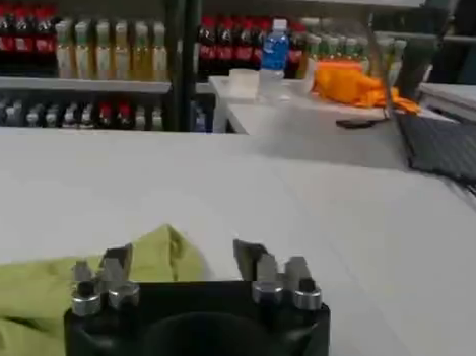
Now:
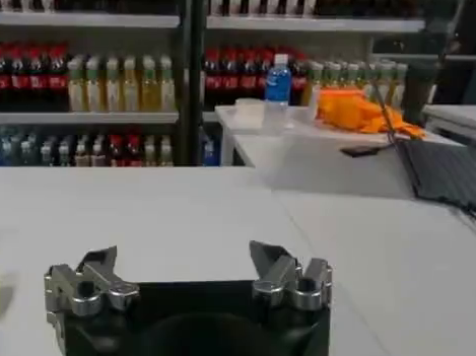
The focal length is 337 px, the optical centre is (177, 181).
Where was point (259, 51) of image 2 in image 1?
[256, 21]
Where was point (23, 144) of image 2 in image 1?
[9, 110]
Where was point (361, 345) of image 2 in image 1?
[356, 308]
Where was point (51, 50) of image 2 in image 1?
[38, 10]
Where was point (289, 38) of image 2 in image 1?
[287, 9]
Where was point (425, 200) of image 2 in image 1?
[419, 171]
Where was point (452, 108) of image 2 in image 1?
[447, 87]
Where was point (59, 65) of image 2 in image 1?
[46, 27]
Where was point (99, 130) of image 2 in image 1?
[89, 99]
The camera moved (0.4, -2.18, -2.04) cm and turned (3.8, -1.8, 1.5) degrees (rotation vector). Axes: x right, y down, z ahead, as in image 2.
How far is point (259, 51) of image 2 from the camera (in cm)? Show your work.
Same point in image 1: (256, 21)
Lens distortion: small
With the camera's turn undone = (256, 21) rotated by (-3.8, 1.8, -1.5) degrees = (261, 44)
Disparity in y = 44 − 51 = -7 px, too small to triangulate
Depth by eye ≈ 137.3 cm
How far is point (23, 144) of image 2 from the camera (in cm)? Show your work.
Same point in image 1: (9, 110)
Lens distortion: small
With the camera's turn undone = (9, 110) rotated by (-3.8, 1.8, -1.5) degrees = (22, 138)
Disparity in y = 138 − 144 = -6 px, too small to triangulate
Depth by eye ≈ 139.0 cm
